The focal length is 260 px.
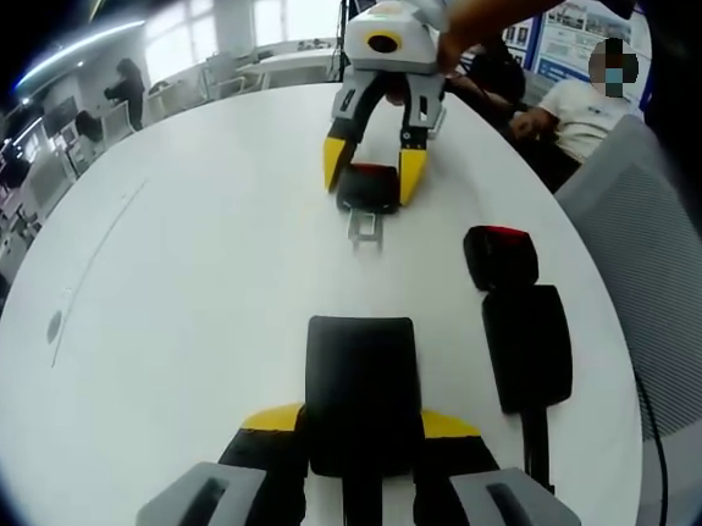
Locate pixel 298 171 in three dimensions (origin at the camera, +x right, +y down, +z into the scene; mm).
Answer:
(-56, -99, 261)

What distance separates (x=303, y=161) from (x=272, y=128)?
141mm

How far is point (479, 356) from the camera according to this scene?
0.447ft

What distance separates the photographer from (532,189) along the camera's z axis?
10.28 inches

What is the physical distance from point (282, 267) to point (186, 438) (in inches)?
5.28

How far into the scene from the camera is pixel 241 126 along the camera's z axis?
0.38m

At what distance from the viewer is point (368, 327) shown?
0.12 m

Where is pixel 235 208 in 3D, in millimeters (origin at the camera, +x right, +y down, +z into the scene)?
(-110, -55, 227)

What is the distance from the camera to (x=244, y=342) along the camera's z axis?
144mm

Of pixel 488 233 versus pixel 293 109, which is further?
pixel 293 109

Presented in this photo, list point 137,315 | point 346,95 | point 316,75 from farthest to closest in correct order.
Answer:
point 316,75 > point 346,95 > point 137,315

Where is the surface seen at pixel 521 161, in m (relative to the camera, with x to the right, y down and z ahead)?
(0.258, -0.163, 0.312)

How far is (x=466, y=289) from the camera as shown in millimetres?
167

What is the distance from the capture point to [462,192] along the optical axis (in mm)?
241

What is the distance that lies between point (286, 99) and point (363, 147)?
32.2 centimetres

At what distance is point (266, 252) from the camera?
19.0 centimetres

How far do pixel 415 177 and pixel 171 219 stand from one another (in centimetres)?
24.6

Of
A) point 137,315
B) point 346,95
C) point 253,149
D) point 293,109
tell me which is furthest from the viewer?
point 293,109

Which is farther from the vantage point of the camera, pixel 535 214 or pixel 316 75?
pixel 316 75

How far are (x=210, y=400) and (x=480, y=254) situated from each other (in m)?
0.20

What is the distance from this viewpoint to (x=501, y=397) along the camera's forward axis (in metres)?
0.11

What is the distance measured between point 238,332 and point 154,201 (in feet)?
0.79

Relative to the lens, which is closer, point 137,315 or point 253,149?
point 137,315
